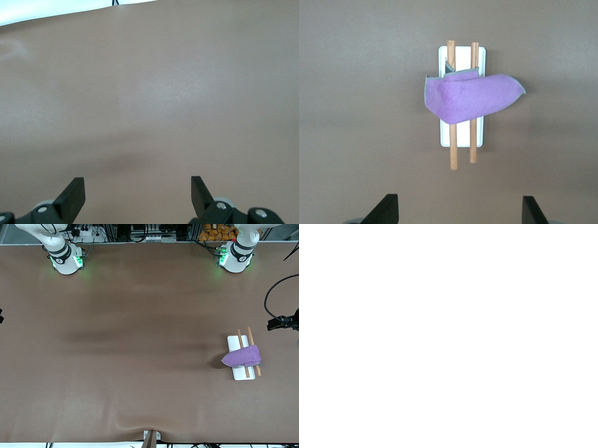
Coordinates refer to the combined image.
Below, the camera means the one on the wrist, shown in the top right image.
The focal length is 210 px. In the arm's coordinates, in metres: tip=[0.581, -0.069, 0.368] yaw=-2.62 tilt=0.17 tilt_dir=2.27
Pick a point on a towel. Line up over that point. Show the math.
Towel: pixel (470, 99)
Where the gripper would land: (465, 115)
Error right in the image ≈ 0.012 m
Error up in the image ≈ 0.057 m
Image right, in the arm's axes = (cos(yaw), sin(yaw)) = (cos(-2.62), sin(-2.62)) = (-0.867, -0.498)
Image up, in the arm's axes = (-sin(yaw), cos(yaw)) = (0.498, -0.867)
Move = error right × image right + error up × image up = 0.012 × (-0.867, -0.498) + 0.057 × (0.498, -0.867) = (0.018, -0.055) m
New position = tip + move = (0.581, -0.069) + (0.018, -0.055) = (0.599, -0.124) m
Length of the move = √(0.018² + (-0.055)²) = 0.058 m
Lined up to begin with (within 0.02 m)? 0.058 ≥ 0.02, so no
